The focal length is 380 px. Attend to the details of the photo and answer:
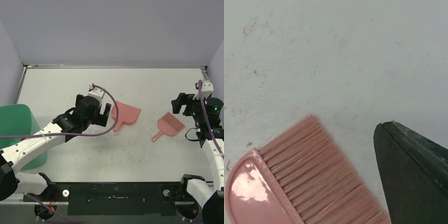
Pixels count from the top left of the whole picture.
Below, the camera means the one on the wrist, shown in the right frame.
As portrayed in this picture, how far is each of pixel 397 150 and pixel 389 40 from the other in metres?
0.28

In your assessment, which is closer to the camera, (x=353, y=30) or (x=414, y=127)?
(x=414, y=127)

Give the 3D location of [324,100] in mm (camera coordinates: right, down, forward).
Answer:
(-12, -11, 371)

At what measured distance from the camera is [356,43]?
1.282 feet

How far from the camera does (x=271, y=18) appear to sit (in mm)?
398

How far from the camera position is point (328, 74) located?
37.9 centimetres

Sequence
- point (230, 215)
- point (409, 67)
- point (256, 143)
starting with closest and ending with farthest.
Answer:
point (230, 215) < point (256, 143) < point (409, 67)

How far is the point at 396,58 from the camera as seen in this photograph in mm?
386

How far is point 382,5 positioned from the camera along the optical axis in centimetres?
40.5

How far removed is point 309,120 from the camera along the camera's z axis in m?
0.36

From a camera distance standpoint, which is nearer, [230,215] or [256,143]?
[230,215]

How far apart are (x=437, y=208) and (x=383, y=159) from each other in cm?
4.7

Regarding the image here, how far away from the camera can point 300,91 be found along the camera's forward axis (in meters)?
0.37

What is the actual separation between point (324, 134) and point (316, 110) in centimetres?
2.5

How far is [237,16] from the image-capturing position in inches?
15.66

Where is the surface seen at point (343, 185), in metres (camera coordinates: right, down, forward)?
(0.005, 0.064, 0.345)

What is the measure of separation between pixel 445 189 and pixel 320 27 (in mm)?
321
